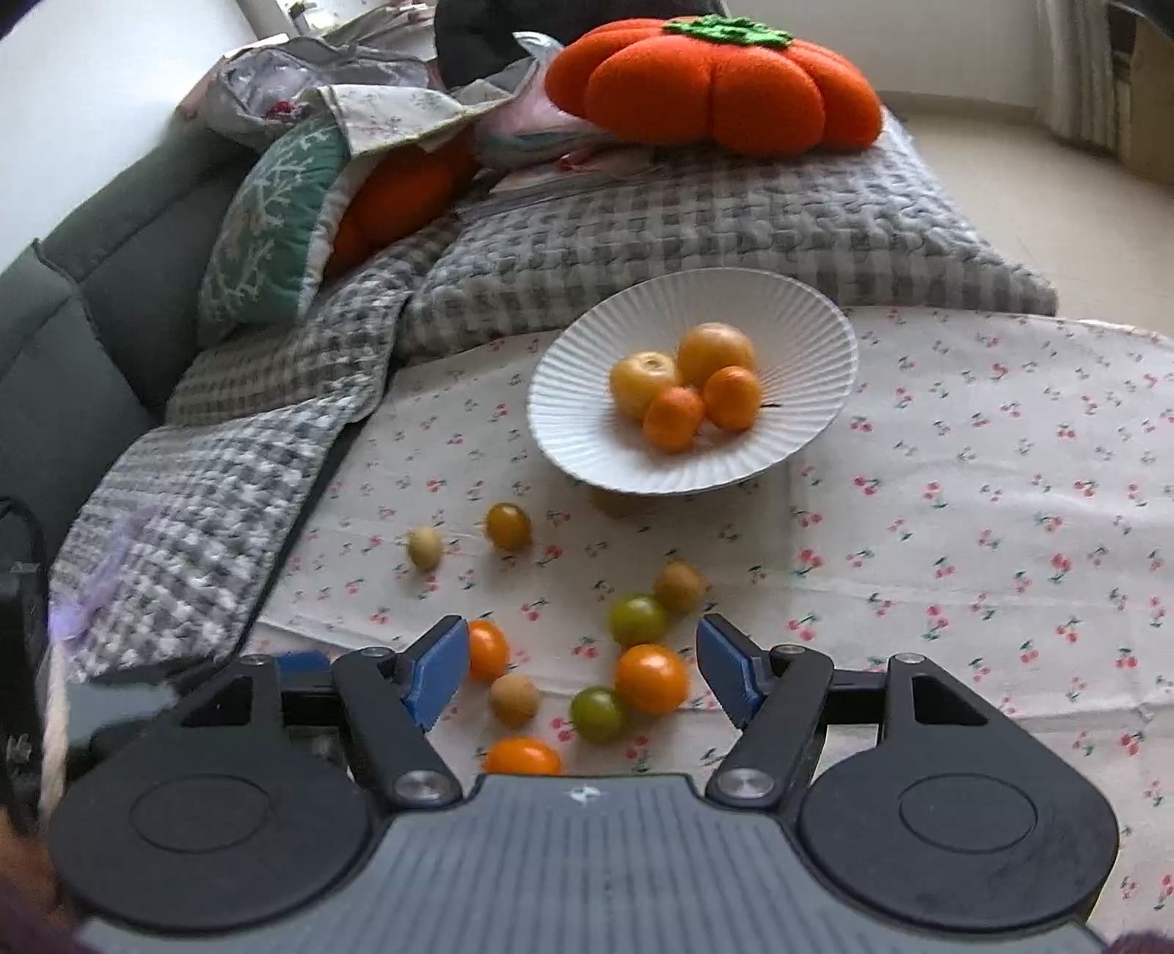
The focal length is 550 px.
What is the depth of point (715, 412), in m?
0.304
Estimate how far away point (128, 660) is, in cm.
31.9
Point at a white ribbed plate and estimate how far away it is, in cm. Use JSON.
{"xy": [805, 343], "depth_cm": 32.1}
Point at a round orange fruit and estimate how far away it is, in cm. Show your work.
Location: (674, 415)
Opposite edges: (658, 448), (688, 388)
Size in pixels = √((688 - 658)² + (448 - 388)²) = 67 px
True size ≈ 3.8 cm
Distance from the camera = focal length · true size / size in pixels = 550 · 3.8 / 67 = 31.2 cm
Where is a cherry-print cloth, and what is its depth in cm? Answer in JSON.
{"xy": [980, 514], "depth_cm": 24.6}
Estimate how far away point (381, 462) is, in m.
0.449
